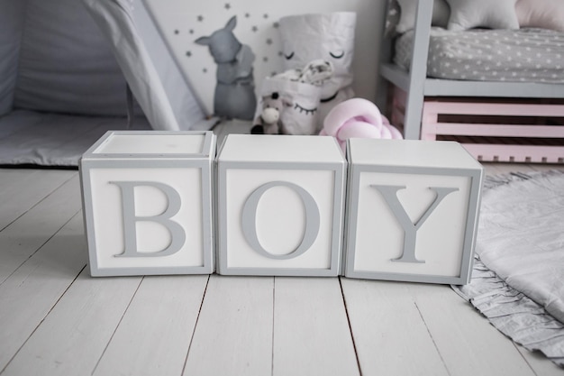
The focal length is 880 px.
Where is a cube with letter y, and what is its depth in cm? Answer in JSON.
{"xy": [412, 211], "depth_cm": 199.3}
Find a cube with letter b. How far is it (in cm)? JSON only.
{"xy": [149, 203], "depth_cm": 199.7}
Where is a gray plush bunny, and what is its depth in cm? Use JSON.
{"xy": [231, 73], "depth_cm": 382.8}
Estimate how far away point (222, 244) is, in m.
2.028
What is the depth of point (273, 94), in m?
3.331
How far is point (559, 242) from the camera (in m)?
2.269
